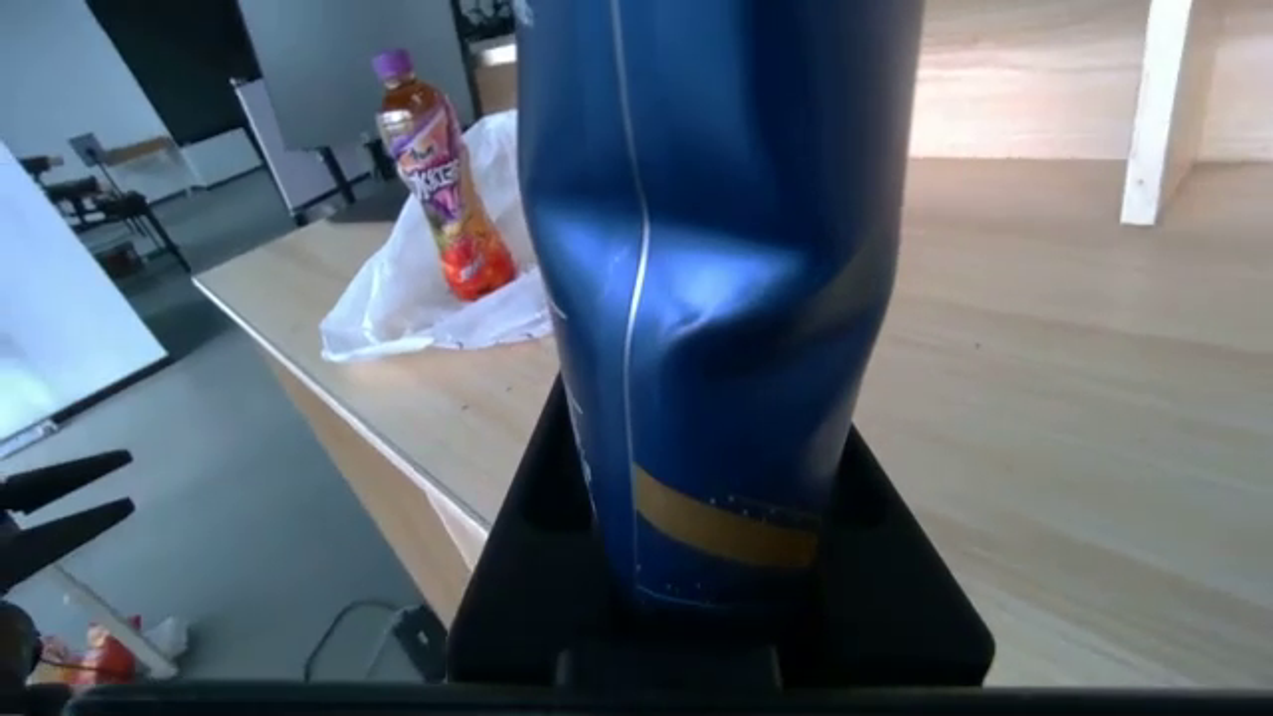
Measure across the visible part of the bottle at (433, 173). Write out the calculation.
Real size ≈ 5.5 cm
Opposite edges: (409, 185), (467, 158)
Apparent size = √((467 − 409)² + (185 − 158)²) = 64 px
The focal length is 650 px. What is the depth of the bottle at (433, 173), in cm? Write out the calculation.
Depth = focal length × real size ÷ apparent size = 650 × 5.5 ÷ 64 = 55.9 cm
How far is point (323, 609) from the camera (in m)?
1.594
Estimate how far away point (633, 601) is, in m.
0.071
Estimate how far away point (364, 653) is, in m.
1.442
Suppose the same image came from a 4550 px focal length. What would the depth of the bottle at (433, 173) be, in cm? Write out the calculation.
Depth = focal length × real size ÷ apparent size = 4550 × 5.5 ÷ 64 = 391.0 cm
